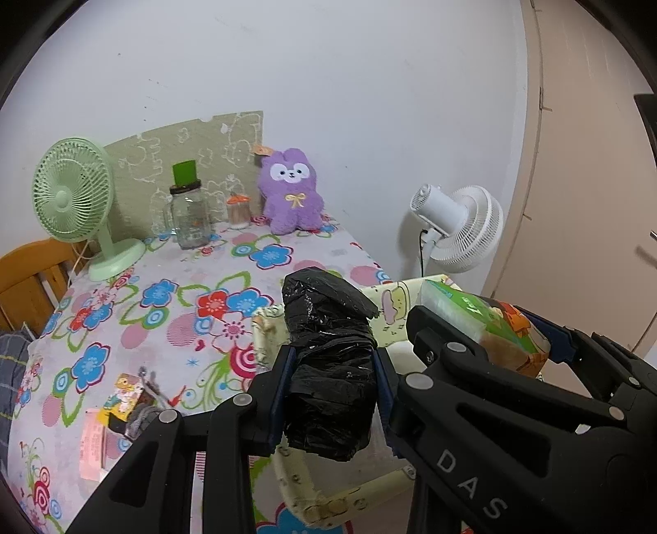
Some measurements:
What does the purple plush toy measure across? 12.1 cm
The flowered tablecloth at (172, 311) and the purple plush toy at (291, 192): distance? 34.4 cm
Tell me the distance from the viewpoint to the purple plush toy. 51.8 cm
